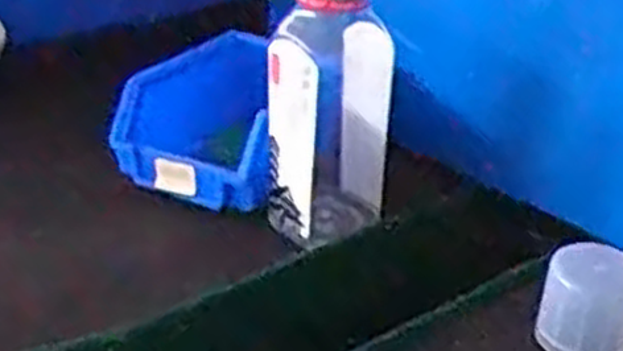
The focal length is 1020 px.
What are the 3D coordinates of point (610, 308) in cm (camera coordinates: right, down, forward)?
(15.4, 6.8, 51.1)

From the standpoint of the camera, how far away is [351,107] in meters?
0.627

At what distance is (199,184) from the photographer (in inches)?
24.92

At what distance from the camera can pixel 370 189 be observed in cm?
63.7

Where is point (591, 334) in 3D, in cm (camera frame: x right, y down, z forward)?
(14.4, 8.2, 51.1)

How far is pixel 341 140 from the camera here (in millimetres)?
640

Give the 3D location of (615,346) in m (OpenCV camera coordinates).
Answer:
(0.158, 0.089, 0.516)

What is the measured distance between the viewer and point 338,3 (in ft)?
1.885

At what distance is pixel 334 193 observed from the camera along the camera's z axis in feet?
2.134

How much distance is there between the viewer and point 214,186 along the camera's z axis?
2.085 feet

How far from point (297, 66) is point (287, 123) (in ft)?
0.117

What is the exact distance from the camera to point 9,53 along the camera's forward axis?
79.3 centimetres

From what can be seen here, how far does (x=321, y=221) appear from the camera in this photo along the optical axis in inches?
25.13
